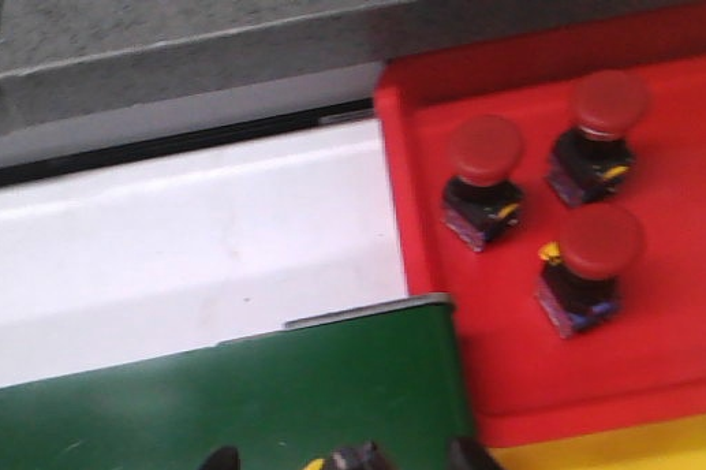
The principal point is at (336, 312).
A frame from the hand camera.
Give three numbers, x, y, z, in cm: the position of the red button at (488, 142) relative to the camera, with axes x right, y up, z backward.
[7.4, 8.3, -33.0]
